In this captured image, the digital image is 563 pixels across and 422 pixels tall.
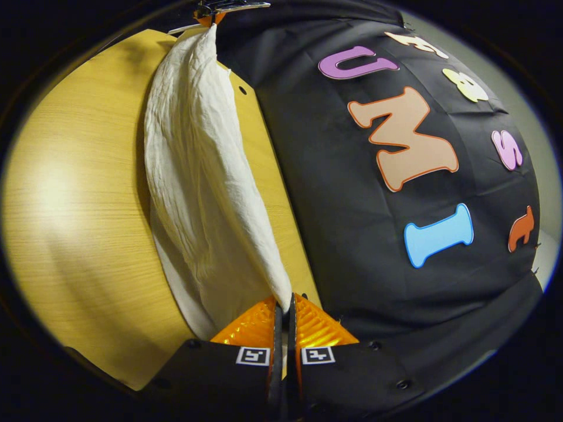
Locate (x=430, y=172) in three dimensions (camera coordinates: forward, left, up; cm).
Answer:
(46.0, -47.8, 14.5)

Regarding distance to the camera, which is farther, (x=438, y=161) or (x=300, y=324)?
(x=438, y=161)

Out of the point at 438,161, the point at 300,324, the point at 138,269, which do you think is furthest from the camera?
the point at 438,161

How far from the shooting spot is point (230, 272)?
146 millimetres

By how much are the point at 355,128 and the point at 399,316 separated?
0.816m

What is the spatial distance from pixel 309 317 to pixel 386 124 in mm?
659

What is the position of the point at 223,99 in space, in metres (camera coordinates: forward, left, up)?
(0.119, 0.046, 0.099)

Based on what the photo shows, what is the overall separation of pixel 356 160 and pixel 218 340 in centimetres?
63.8

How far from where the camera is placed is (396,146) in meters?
0.502

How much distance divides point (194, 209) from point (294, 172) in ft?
1.902

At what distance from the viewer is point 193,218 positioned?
0.159 meters

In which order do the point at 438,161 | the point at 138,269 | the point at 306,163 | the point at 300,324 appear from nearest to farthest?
1. the point at 300,324
2. the point at 138,269
3. the point at 438,161
4. the point at 306,163

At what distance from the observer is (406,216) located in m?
0.508

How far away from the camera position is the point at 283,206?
2.185 feet

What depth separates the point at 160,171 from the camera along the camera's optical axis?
0.506 ft

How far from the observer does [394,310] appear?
0.528 metres

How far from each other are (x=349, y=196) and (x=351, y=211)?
0.061 m

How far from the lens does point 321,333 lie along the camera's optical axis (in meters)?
0.076

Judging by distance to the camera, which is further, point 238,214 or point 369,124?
point 369,124

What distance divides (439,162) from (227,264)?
67.3cm

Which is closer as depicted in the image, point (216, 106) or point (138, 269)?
point (216, 106)

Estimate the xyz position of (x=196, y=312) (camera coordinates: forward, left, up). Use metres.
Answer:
(0.187, 0.108, -0.143)

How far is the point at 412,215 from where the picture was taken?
49.7 cm
